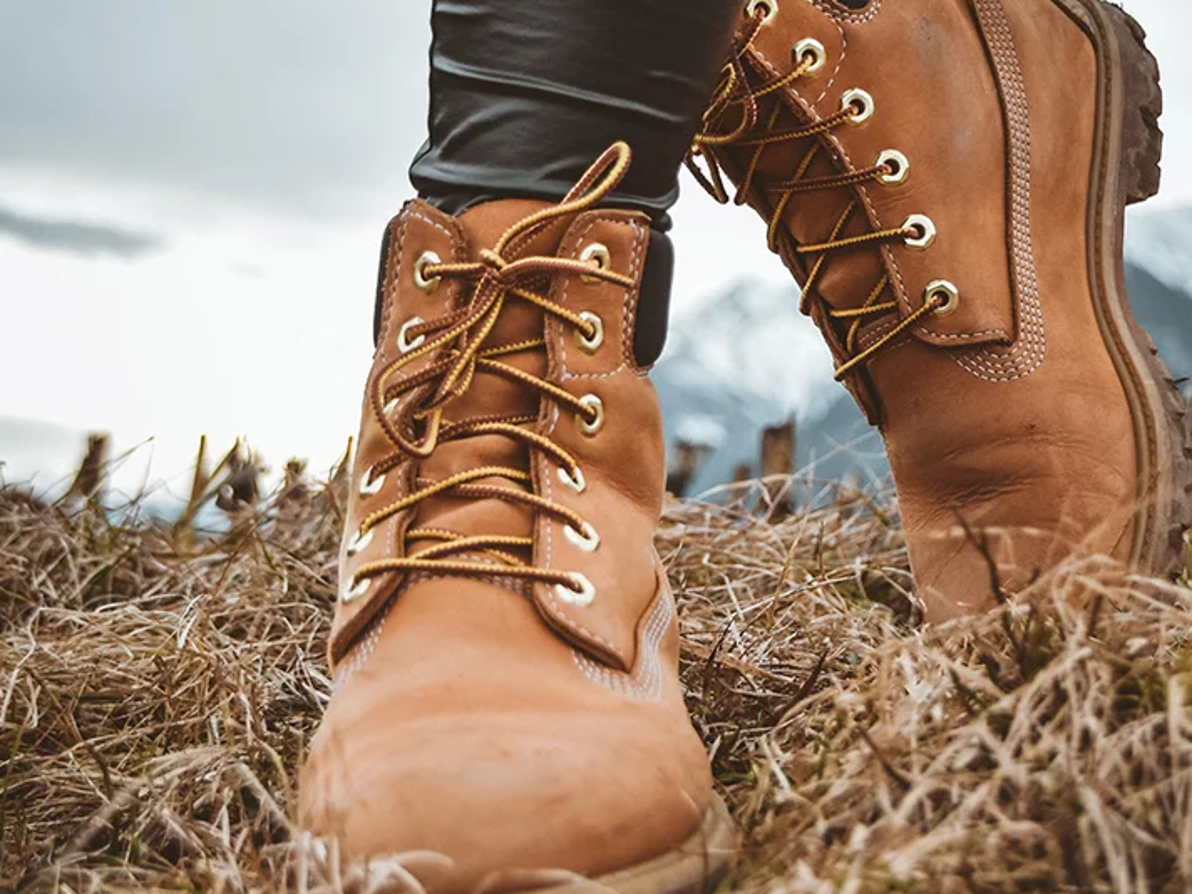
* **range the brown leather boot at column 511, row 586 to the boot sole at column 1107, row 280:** 26.0 centimeters.
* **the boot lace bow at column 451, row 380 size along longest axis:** 11.4 centimeters.
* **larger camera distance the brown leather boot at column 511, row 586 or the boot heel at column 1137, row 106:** The boot heel.
